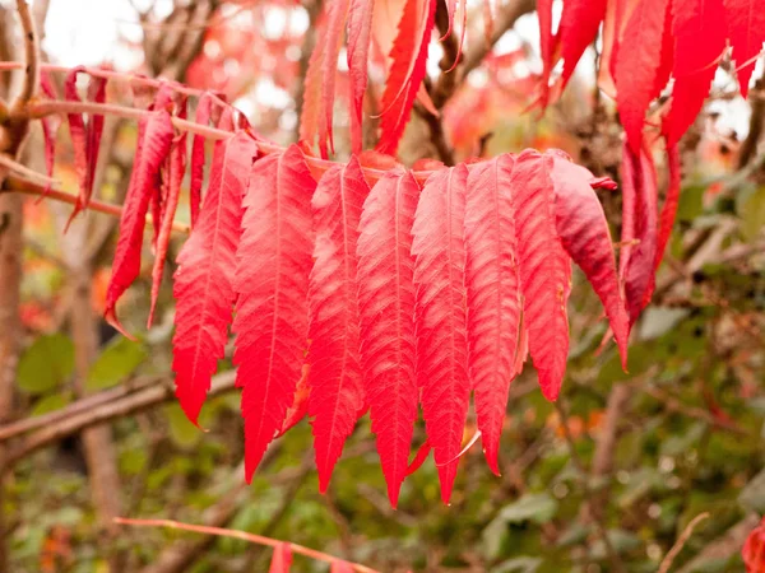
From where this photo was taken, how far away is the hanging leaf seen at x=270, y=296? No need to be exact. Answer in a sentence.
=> The distance from the camera to the hanging leaf seen at x=270, y=296 is 42 cm.
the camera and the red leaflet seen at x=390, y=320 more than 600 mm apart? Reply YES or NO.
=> NO
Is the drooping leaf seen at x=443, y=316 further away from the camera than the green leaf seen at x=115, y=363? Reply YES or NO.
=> NO
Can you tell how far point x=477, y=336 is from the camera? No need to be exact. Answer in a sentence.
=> In camera coordinates, point x=477, y=336 has a depth of 40 cm.
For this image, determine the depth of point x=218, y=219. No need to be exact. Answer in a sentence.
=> Looking through the camera, point x=218, y=219 is about 44 cm away.
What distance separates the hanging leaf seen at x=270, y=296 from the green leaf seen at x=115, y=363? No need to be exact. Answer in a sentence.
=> Taking depth into account, the hanging leaf seen at x=270, y=296 and the green leaf seen at x=115, y=363 are 47 cm apart.
